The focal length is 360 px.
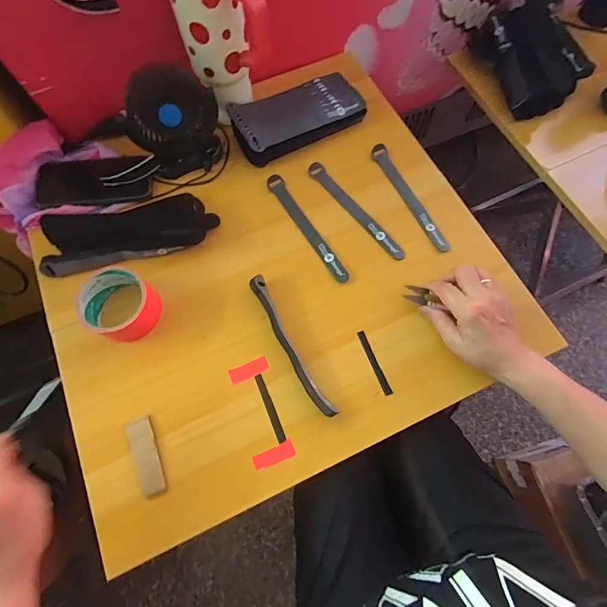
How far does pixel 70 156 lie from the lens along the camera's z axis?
1.818 ft

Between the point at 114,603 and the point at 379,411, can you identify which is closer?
the point at 379,411

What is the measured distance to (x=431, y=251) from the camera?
0.500 meters

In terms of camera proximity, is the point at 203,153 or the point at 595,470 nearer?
the point at 595,470

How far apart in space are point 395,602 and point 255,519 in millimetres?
636

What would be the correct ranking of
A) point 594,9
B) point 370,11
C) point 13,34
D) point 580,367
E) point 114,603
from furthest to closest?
point 580,367, point 114,603, point 594,9, point 370,11, point 13,34

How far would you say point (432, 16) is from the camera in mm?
653

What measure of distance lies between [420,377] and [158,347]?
0.331m

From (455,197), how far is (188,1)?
425 mm

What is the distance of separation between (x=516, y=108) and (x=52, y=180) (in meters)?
0.814

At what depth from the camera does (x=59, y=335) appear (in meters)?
0.475

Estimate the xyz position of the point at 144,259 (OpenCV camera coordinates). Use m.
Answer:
(-0.217, -0.061, 0.492)

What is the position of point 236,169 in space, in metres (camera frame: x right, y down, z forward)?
(-0.103, -0.208, 0.557)

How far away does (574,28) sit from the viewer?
0.719 meters

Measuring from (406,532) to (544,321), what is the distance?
1.070 feet

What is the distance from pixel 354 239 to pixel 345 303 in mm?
98

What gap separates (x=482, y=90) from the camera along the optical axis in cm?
65.6

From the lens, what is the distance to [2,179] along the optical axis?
52.0 cm

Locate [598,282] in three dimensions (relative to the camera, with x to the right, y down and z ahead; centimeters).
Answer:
(90.6, -6.4, 110.3)

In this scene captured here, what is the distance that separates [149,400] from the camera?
1.431 feet

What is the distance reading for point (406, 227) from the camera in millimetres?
513

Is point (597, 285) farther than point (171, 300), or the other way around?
point (597, 285)

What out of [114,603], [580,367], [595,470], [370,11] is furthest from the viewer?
[580,367]
